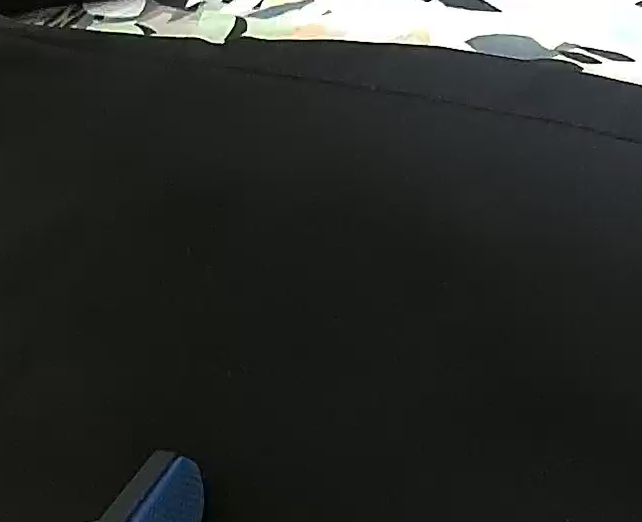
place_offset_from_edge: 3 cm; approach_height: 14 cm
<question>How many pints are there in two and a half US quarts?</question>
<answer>There are 5 pints in two and a half US quarts.</answer>
<question>The spot at pixel column 552, row 48 and the point at column 551, row 25: distance?</question>
<answer>approximately 1.5 cm</answer>
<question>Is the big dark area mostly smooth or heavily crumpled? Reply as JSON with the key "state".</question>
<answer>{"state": "smooth"}</answer>
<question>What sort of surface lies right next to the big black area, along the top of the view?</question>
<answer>A white, leaf-patterned surface</answer>
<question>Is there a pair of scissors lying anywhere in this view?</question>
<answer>No, there isn't.</answer>
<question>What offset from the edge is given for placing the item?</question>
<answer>3 cm</answer>
